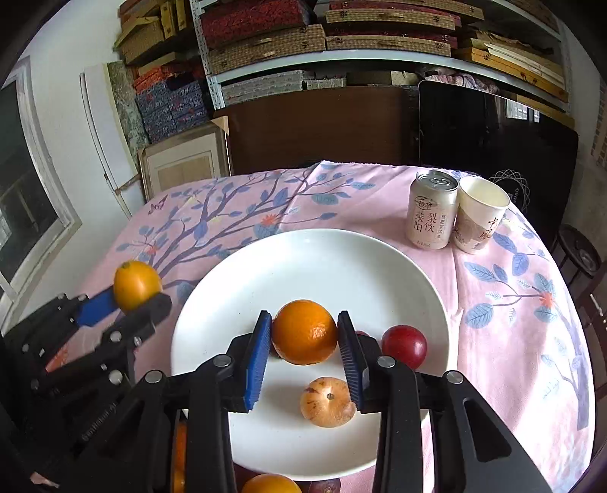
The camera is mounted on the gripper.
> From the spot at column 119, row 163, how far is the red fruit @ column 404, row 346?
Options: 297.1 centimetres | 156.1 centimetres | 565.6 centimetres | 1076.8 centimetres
156.1 centimetres
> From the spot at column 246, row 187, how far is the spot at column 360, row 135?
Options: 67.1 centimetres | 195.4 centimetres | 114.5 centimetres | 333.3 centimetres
67.1 centimetres
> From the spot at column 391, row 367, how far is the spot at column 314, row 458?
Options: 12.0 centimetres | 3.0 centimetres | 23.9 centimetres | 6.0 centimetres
12.0 centimetres
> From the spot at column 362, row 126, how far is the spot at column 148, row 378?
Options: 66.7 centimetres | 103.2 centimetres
103.2 centimetres
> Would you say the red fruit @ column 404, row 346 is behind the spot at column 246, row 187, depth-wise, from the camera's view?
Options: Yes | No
No
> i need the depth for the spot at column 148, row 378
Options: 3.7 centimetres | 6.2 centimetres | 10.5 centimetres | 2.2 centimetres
6.2 centimetres
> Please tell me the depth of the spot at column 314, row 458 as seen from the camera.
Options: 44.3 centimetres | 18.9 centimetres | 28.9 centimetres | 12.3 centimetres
12.3 centimetres
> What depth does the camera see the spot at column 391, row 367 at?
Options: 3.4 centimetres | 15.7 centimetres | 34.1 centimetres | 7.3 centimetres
7.3 centimetres
